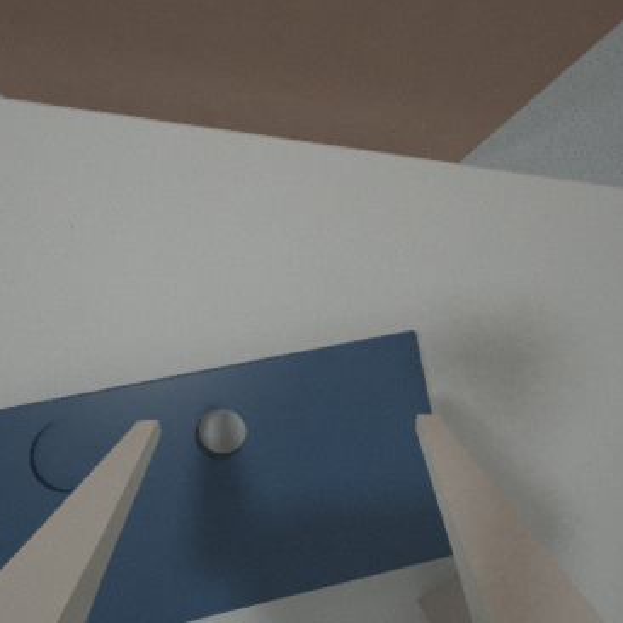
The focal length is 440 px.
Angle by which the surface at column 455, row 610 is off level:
90 degrees
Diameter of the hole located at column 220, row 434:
23 mm
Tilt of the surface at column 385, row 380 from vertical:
90 degrees
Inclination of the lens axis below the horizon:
84 degrees
